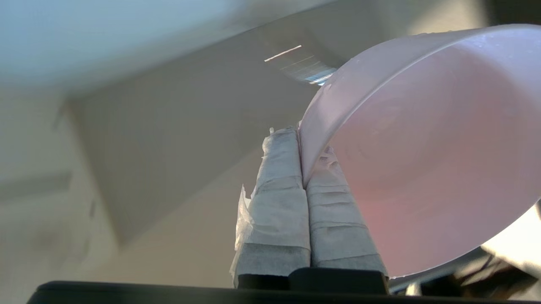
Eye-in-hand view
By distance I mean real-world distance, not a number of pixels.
est. distance pixel (186, 220) to pixel (177, 170): 11.3 cm
distance from camera to pixel (186, 220): 60.7 cm
measured distance pixel (214, 153) to pixel (253, 158): 8.6 cm
real distance pixel (183, 193) to pixel (180, 239): 10.4 cm
pixel (214, 153) camera range: 60.5 cm
depth at pixel (207, 173): 60.6 cm
estimated depth of pixel (183, 193): 60.4 cm
